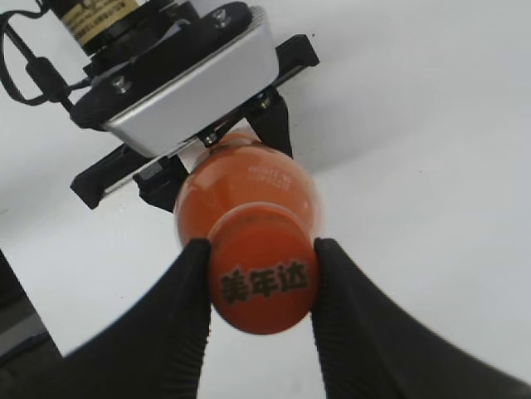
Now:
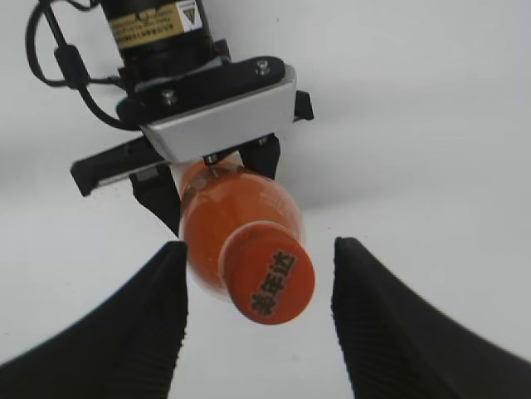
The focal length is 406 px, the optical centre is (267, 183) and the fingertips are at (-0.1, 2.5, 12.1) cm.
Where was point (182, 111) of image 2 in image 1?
[142, 97]
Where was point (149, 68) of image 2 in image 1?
[107, 58]
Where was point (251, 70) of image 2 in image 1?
[210, 25]
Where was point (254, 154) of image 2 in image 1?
[257, 121]
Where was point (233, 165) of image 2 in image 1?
[237, 139]
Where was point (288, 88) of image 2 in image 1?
[258, 34]
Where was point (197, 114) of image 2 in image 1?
[158, 95]
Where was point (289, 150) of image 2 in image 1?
[306, 103]
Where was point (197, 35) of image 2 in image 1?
[156, 4]
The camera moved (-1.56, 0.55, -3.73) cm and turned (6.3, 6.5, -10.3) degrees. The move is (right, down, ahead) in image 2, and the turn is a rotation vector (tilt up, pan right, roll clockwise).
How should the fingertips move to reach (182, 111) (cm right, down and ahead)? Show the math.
Same point in image 1: (142, 97)
Lens distortion: small
With the camera's turn undone = (142, 97) rotated by (-6.3, -6.5, 10.3) degrees = (107, 115)
Shift in x = 107 − 182 = -75 px
Pixels from centre = 107 − 267 = -160 px
Depth = (focal length × move right − pixels from centre × move ahead) ÷ shift = (406 × (-1.56) − (-160) × (-3.73)) ÷ (-75) = (-633.36 − 596.8) ÷ (-75) = -1230.16 ÷ (-75) = 16.4 cm
Right of the camera = (x − centre x) × depth ÷ focal length = (182 − 267) × 16.4 ÷ 406 = -3.4 cm
Down from the camera = (y − centre y) × depth ÷ focal length = (111 − 183) × 16.4 ÷ 406 = -2.9 cm
Offset = (right, down, depth) − fingertips = (-3.4, -2.9, 16.4) − (-0.1, 2.5, 12.1) = (-3.3, -5.4, 4.3) cm
Between the fingers? no
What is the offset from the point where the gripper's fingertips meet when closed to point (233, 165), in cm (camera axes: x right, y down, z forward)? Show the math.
Same point in image 1: (237, 139)
Lens distortion: small
With the camera's turn undone = (237, 139) rotated by (-6.3, -6.5, 10.3) degrees = (195, 174)
Shift in x = 195 − 233 = -38 px
Pixels from centre = 195 − 267 = -72 px
Depth = (focal length × move right − pixels from centre × move ahead) ÷ shift = (406 × (-1.56) − (-72) × (-3.73)) ÷ (-38) = (-633.36 − 268.56) ÷ (-38) = -901.92 ÷ (-38) = 23.7 cm
Right of the camera = (x − centre x) × depth ÷ focal length = (233 − 267) × 23.7 ÷ 406 = -2.0 cm
Down from the camera = (y − centre y) × depth ÷ focal length = (165 − 183) × 23.7 ÷ 406 = -1.1 cm
Offset = (right, down, depth) − fingertips = (-2.0, -1.1, 23.7) − (-0.1, 2.5, 12.1) = (-1.9, -3.6, 11.6) cm
Between the fingers? no
